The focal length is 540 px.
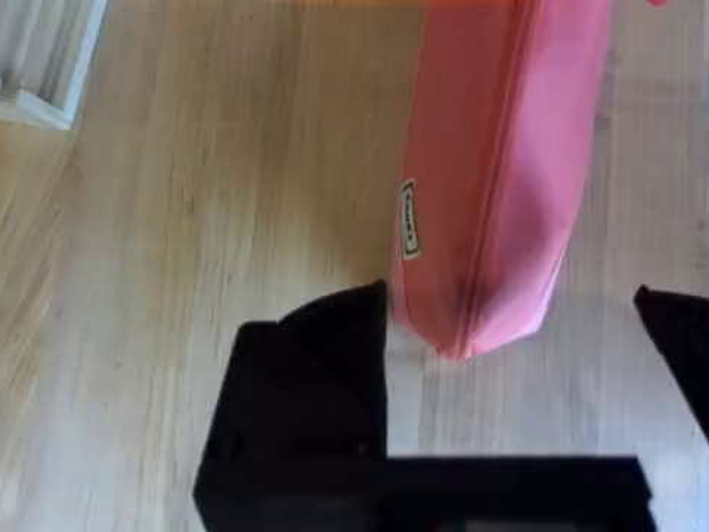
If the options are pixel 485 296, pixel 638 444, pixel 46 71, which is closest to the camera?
pixel 485 296

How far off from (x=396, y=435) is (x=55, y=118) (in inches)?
11.05

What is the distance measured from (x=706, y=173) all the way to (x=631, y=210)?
4.4 centimetres

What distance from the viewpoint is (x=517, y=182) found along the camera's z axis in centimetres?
21.0

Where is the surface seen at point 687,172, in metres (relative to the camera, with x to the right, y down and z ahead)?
(0.178, -0.050, 0.277)

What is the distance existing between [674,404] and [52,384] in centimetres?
35.0

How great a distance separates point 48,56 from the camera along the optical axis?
1.141ft

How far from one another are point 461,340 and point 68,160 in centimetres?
28.2

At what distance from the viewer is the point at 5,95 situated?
1.038 ft

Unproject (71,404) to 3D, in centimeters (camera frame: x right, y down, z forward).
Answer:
(-16.6, 8.2, 32.9)

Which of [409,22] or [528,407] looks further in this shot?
[409,22]

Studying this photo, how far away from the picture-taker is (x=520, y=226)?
8.16 inches

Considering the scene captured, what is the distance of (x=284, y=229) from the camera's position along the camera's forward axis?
31.8cm

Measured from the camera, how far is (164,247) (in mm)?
332

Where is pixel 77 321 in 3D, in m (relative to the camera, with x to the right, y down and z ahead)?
(-0.166, 0.033, 0.336)

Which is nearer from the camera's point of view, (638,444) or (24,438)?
(638,444)

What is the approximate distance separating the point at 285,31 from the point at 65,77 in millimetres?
141

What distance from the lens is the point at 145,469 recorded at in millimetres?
314

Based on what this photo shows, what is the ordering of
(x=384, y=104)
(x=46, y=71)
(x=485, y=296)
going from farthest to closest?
(x=46, y=71)
(x=384, y=104)
(x=485, y=296)

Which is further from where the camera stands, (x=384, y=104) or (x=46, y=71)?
(x=46, y=71)

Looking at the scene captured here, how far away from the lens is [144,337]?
326mm

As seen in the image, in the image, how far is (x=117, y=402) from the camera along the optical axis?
0.32 m

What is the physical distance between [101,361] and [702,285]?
339 millimetres
